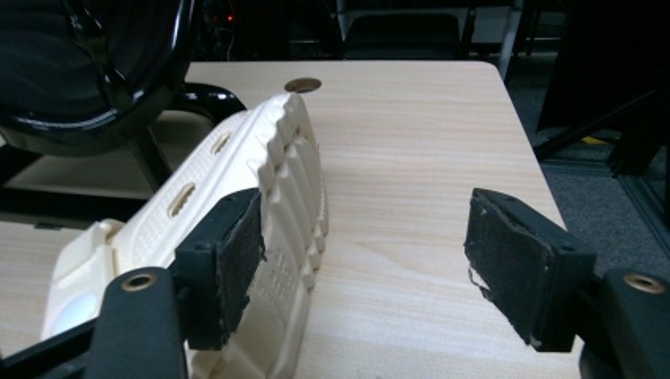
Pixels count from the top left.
**Question:** The spot at pixel <403, 345> — depth? Report lengths in m. Tell me briefly.
**Answer:** About 0.189 m.

**Question:** Of the spot at pixel <163, 51> and the spot at pixel <632, 155>, which one is farther from the camera? Answer in a sentence.
**Answer:** My answer is the spot at pixel <632, 155>.

**Question:** how far away is the spot at pixel <345, 270> from the camera in this shot
Report lengths in m. Answer in a sentence.
**Answer:** It's about 0.229 m away.

**Question:** Looking at this photo, is the spot at pixel <301, 190> or the spot at pixel <549, 258> farther from where the picture was taken? Answer in a sentence.
**Answer:** That's the spot at pixel <301, 190>.

**Question:** Length of the straight line joining the spot at pixel <345, 270> and the spot at pixel <549, 258>? Report lengths in m. Answer in a sentence.
**Answer:** I'd say 0.170 m.

**Question:** Give me the depth of the spot at pixel <585, 131>. Report lengths in m. Tell me briefly.
**Answer:** Depth: 1.152 m.

